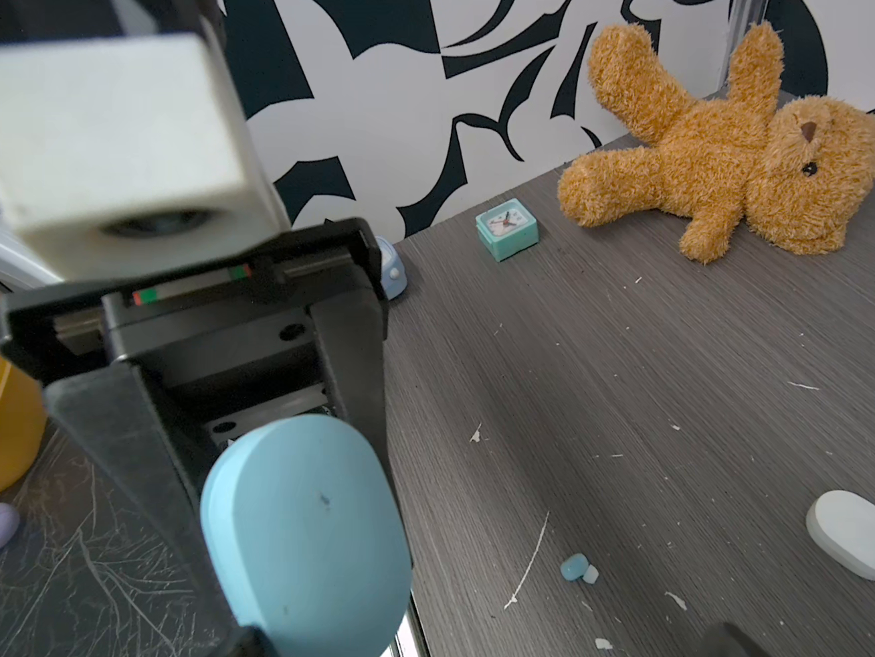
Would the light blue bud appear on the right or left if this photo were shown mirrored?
left

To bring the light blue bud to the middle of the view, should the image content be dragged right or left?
left

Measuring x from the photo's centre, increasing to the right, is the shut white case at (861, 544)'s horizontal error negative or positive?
positive

